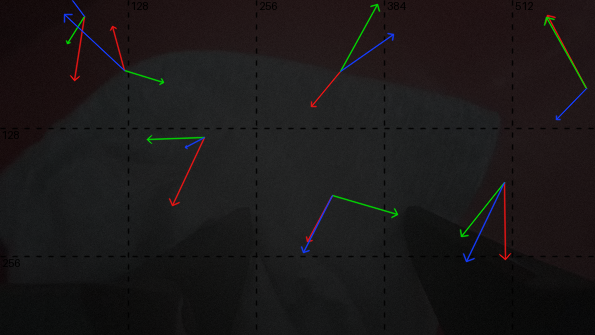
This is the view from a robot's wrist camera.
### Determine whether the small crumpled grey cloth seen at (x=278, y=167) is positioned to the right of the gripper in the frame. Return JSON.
{"result": false}

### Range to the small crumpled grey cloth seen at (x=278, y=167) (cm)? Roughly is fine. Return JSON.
{"result_cm": 12}

